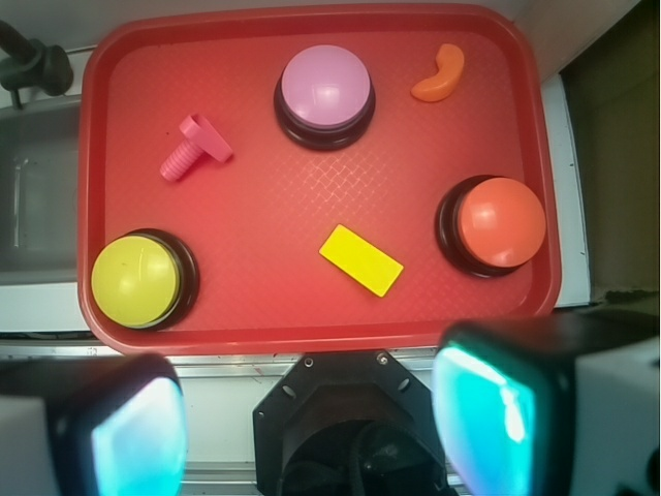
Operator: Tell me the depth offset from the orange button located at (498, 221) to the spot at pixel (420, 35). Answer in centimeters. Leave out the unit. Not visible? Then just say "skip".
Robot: 4.7
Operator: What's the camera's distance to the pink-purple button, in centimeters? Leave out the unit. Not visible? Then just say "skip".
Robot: 26.0
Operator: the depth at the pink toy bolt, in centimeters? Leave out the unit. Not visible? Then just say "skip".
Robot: 27.3
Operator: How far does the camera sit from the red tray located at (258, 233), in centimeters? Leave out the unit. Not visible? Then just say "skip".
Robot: 29.1
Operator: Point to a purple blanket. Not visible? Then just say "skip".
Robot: skip
